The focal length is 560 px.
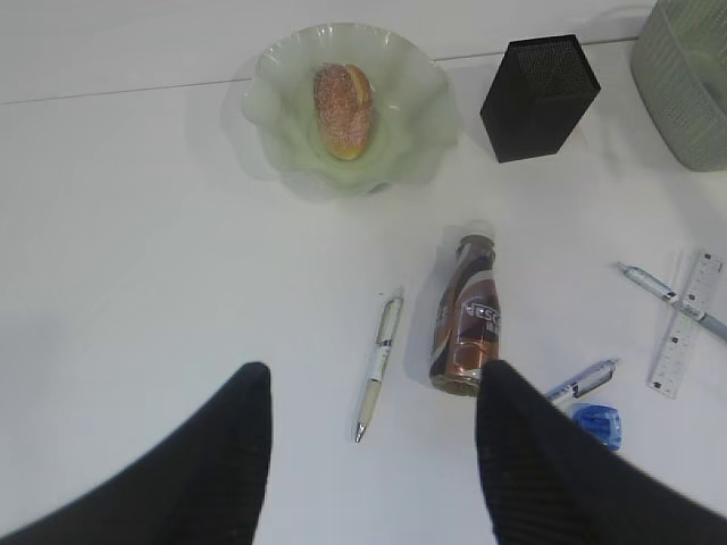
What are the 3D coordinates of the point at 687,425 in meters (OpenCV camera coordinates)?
(0.298, 0.158, 0.520)

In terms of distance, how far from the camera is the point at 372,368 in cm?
50.9

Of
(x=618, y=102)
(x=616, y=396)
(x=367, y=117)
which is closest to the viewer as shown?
(x=616, y=396)

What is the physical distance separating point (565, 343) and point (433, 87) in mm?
296

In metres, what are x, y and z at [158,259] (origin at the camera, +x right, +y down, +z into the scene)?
(-0.199, 0.006, 0.542)

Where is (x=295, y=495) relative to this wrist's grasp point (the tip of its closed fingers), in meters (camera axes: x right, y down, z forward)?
(-0.059, 0.169, 0.346)

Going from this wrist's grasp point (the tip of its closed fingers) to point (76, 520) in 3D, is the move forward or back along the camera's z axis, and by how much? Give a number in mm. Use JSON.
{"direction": "back", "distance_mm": 54}

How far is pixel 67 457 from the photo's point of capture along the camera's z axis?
465 mm

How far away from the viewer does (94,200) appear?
1.845ft

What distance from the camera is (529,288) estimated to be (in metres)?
0.563

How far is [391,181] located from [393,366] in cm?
18.9

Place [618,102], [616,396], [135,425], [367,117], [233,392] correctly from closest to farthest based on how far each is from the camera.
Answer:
[233,392] → [135,425] → [616,396] → [367,117] → [618,102]

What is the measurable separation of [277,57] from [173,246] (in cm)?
23.0

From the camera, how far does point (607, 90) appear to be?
0.680m

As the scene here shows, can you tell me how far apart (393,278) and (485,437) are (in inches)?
17.45

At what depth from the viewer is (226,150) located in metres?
0.599

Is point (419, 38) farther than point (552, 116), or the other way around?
point (419, 38)

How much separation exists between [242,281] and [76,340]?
6.03 inches

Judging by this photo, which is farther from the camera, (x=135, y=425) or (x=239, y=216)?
(x=239, y=216)

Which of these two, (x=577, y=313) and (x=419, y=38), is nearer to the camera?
(x=577, y=313)

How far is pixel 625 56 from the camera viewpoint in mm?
704

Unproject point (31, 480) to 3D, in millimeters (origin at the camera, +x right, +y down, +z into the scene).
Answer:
(-270, 184, 456)

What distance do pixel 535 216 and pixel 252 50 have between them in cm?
37.6

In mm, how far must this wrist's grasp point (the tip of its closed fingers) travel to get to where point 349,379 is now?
398

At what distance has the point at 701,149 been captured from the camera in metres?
0.605

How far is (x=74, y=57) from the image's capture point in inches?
24.88

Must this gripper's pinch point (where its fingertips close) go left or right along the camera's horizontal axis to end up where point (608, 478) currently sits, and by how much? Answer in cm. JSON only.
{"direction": "right", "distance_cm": 3.0}
